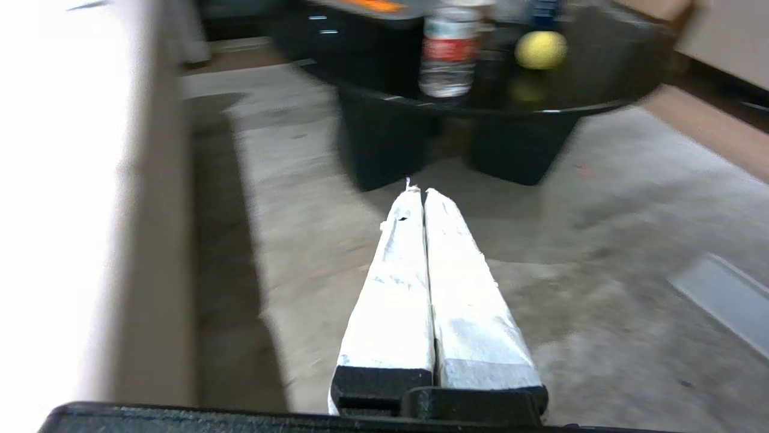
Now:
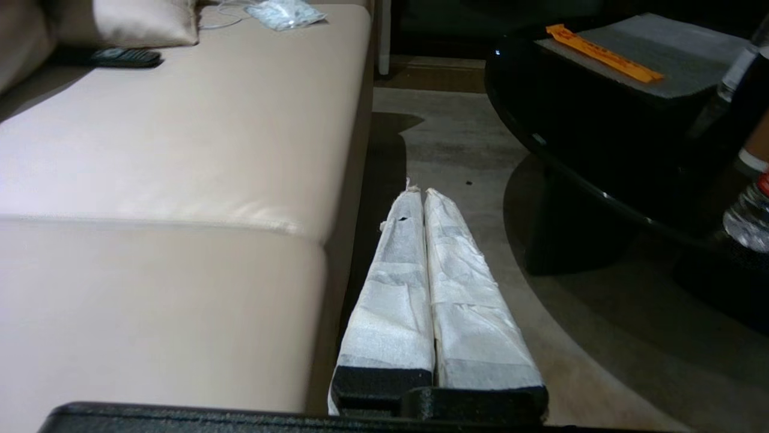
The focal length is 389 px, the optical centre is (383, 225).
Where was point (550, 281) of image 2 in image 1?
[381, 191]
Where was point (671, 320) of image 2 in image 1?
[470, 194]
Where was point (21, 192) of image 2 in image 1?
out of view
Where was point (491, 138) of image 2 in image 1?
[313, 97]
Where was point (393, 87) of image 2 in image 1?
[213, 71]
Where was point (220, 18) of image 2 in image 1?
out of view
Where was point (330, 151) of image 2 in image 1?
[125, 103]
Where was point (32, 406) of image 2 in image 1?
out of view
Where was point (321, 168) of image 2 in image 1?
[117, 115]
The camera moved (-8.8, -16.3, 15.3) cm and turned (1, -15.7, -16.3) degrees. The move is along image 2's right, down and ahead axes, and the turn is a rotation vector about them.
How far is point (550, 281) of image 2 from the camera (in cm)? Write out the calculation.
Same point in image 1: (381, 191)
Lens distortion: small
Corrected for the turn = (381, 191) rotated by (-1, 15.7, 16.3) degrees = (498, 213)
Disparity in y = 213 - 281 = -68 px
Pixels from centre = 213 - 225 = -12 px
Depth = (focal length · move down - pixels from centre · move ahead) / disparity = (389 · (-16.3) - (-12) · 15.3) / (-68) = (-6340.7 - (-183.6)) / (-68) = -6157.1 / (-68) = 90.5 cm
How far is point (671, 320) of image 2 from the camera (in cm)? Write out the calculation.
Same point in image 1: (470, 194)
Lens distortion: small
Corrected for the turn = (470, 194) rotated by (-1, 15.7, 16.3) degrees = (596, 242)
Disparity in y = 242 - 320 = -78 px
Pixels from centre = 242 - 225 = 17 px
Depth = (focal length · move down - pixels from centre · move ahead) / disparity = (389 · (-16.3) - 17 · 15.3) / (-78) = (-6340.7 - 260.1) / (-78) = -6600.8 / (-78) = 84.6 cm
